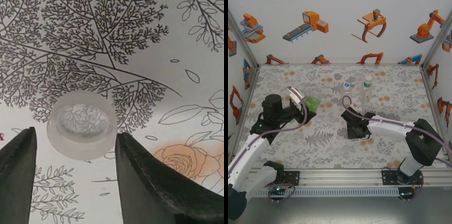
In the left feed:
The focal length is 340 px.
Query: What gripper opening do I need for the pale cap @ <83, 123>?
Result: about 0.034 m
